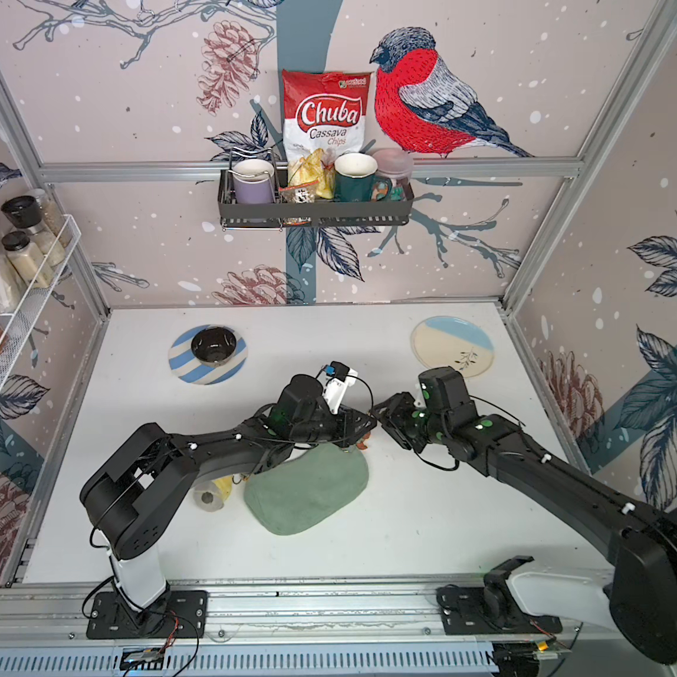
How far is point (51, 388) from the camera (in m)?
1.021
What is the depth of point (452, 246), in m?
1.173
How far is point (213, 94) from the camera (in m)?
0.867
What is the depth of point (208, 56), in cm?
81.4
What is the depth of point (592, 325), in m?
0.939
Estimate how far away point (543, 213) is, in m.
1.074
